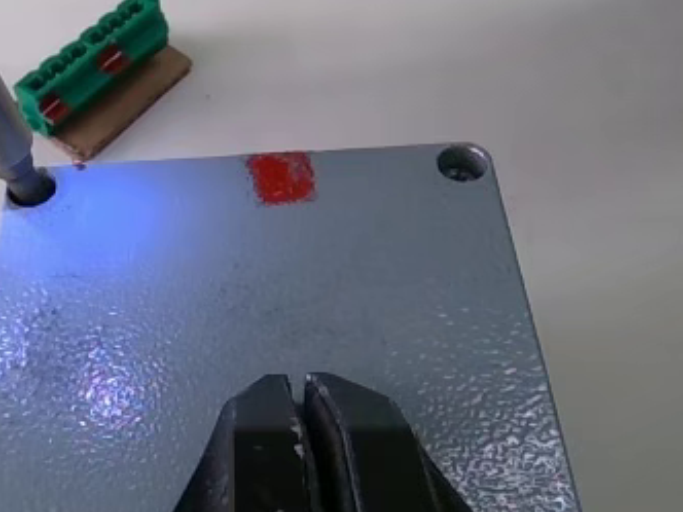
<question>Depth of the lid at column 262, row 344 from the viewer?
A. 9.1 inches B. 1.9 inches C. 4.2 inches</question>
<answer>C</answer>
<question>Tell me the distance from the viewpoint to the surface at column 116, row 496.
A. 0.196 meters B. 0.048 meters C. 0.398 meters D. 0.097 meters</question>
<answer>D</answer>
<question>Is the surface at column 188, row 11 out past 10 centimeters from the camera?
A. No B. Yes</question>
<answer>B</answer>
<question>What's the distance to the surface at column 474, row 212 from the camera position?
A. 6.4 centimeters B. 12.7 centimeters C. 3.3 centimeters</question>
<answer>B</answer>
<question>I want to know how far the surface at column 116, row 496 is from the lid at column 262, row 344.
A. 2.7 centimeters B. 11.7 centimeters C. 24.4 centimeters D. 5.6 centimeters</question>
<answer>A</answer>
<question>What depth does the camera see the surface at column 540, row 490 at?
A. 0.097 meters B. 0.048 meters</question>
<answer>A</answer>
